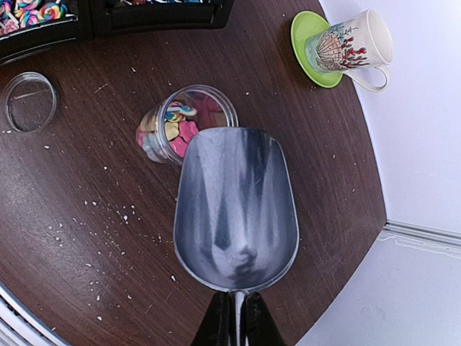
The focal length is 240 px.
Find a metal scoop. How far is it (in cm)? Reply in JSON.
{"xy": [238, 232], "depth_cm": 10.8}
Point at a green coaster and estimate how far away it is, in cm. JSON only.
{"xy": [307, 23], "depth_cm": 38.3}
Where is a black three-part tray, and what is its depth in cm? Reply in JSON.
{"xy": [98, 19], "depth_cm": 15.1}
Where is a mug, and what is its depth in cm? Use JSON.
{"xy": [357, 42], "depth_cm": 29.4}
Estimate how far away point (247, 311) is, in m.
0.075
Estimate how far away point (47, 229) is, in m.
0.212
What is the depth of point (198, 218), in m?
0.110
